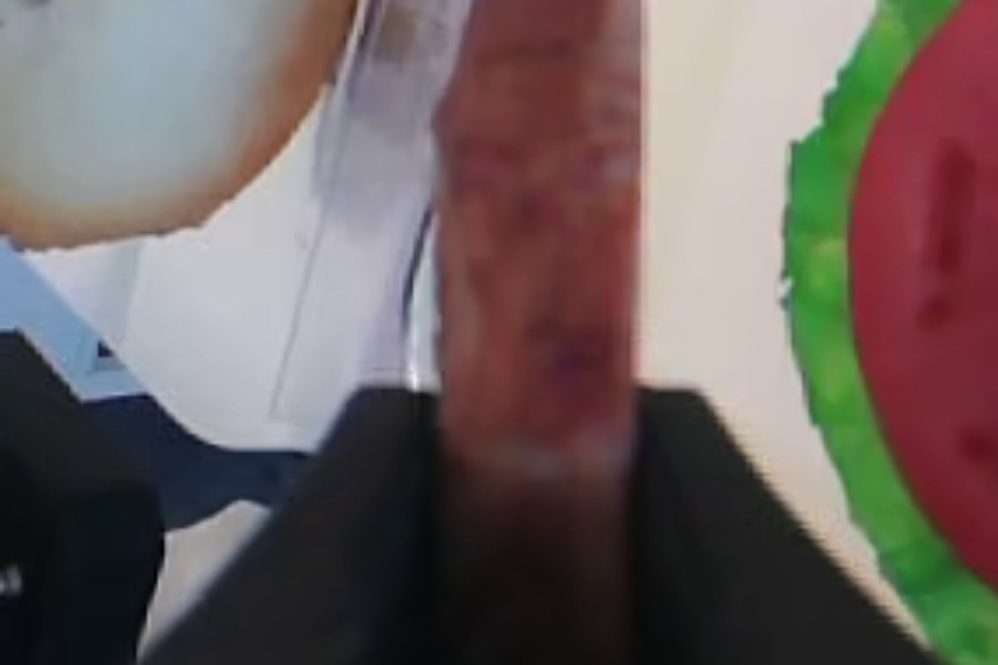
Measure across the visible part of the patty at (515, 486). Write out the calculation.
True span ≈ 1.1 cm
Opposite edges: (447, 483), (628, 491)
Span in pixels = √((628 - 447)² + (491 - 483)²) = 181 px
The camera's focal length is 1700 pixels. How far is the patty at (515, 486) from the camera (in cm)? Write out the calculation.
Depth = focal length · true span / span in pixels = 1700 · 1.1 / 181 = 10.3 cm
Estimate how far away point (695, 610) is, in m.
0.088
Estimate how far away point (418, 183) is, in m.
0.286
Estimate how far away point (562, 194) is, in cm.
10.7
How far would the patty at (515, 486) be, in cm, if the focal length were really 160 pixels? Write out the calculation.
Depth = focal length · true span / span in pixels = 160 · 1.1 / 181 = 1.0 cm
